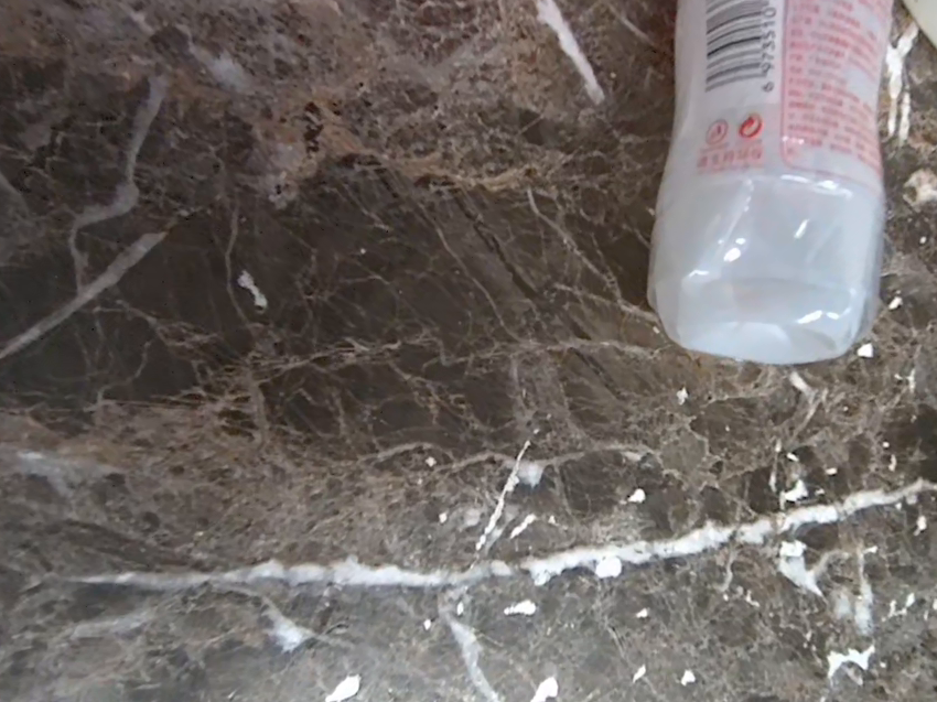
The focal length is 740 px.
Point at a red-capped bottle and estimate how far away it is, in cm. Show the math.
Position in the image: (775, 76)
Edges: (676, 37), (886, 53)
Span in the image = √((886 - 676)² + (53 - 37)²) = 211 px
True span ≈ 5.1 cm
Depth = focal length × true span / span in the image = 740 × 5.1 / 211 = 17.9 cm
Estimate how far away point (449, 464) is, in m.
0.197
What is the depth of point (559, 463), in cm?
20.8
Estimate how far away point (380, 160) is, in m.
0.193
